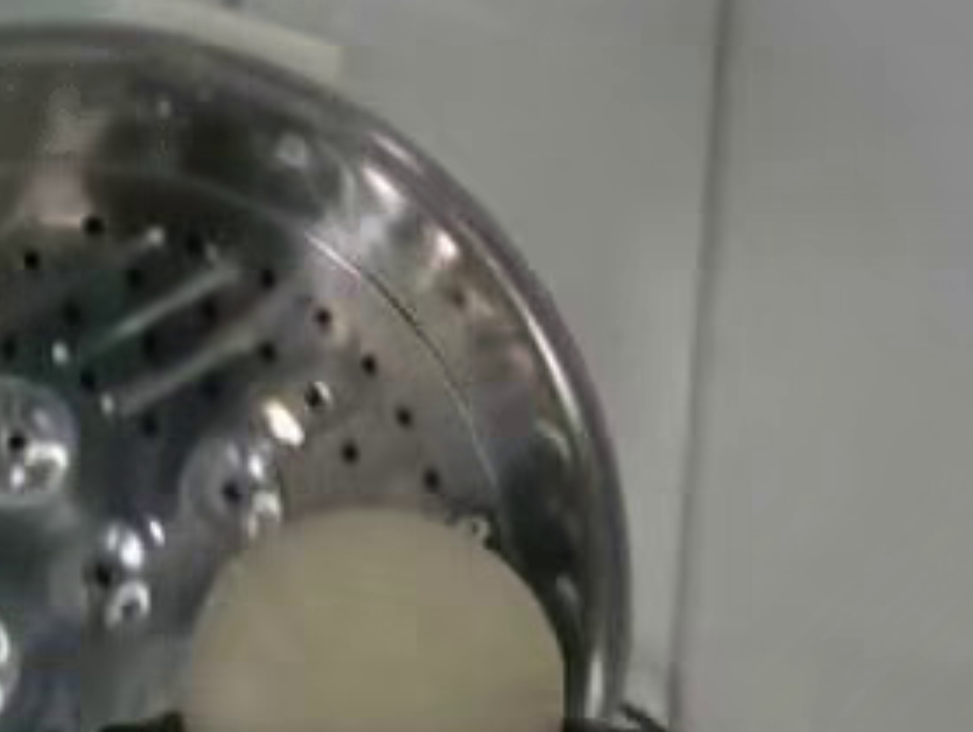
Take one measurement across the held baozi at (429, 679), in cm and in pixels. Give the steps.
Real size ≈ 7.7 cm
Opposite edges: (187, 679), (565, 679)
Apparent size = 565 − 187 = 378 px
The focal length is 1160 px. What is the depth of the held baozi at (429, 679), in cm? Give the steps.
Distance = focal length × real size ÷ apparent size = 1160 × 7.7 ÷ 378 = 23.6 cm
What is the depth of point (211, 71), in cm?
34.8
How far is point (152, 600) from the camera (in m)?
0.375
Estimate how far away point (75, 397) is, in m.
0.382
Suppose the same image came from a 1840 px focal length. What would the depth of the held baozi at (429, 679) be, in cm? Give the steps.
Distance = focal length × real size ÷ apparent size = 1840 × 7.7 ÷ 378 = 37.5 cm
